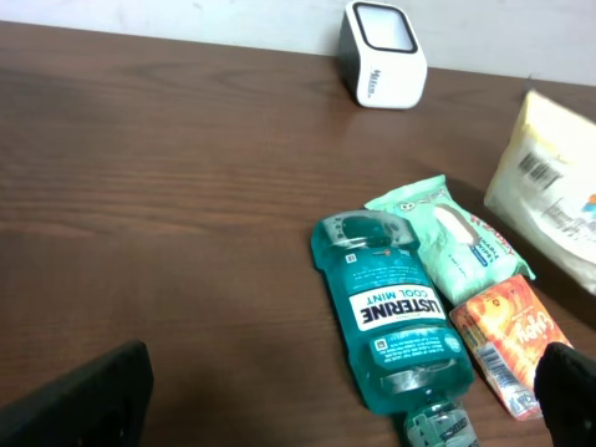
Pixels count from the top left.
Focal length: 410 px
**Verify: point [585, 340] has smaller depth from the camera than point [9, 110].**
Yes.

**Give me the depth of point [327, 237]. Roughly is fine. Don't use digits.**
Twenty-seven centimetres.

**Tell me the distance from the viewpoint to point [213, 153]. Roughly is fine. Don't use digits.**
Thirty-seven centimetres.

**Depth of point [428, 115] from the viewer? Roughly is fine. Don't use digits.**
Fifty centimetres.

